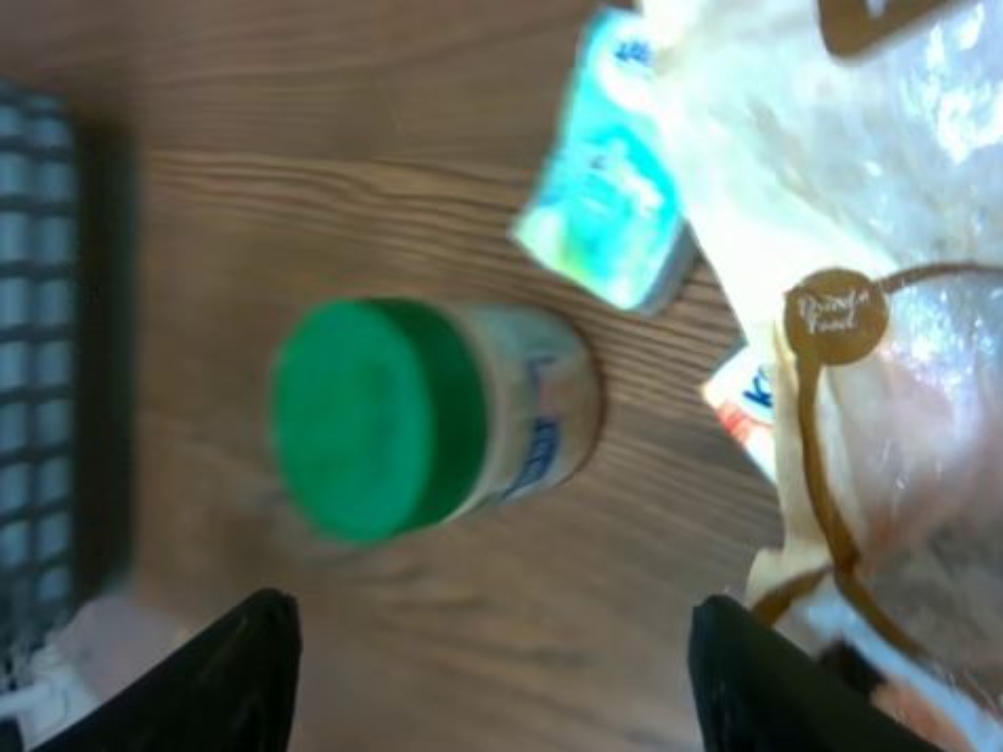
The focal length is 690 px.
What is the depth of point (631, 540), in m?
0.225
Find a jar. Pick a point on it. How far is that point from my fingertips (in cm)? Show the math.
Where the fingertips would meet: pixel (498, 627), depth: about 9.5 cm
Jar: pixel (437, 397), depth: about 16.7 cm
Forward = object depth - fingertip depth = 16.7 - 9.5 = 7.2 cm
Right of the fingertips: about -1.5 cm
Down from the fingertips: about -3.0 cm
Total distance = sqrt(forward^2 + right^2 + down^2) = sqrt(7.2^2 + (-1.5)^2 + (-3.0)^2) = 7.9 cm
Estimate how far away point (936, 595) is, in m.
0.130
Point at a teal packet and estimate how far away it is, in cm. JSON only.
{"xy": [597, 230], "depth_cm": 19.6}
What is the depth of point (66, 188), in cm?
39.2
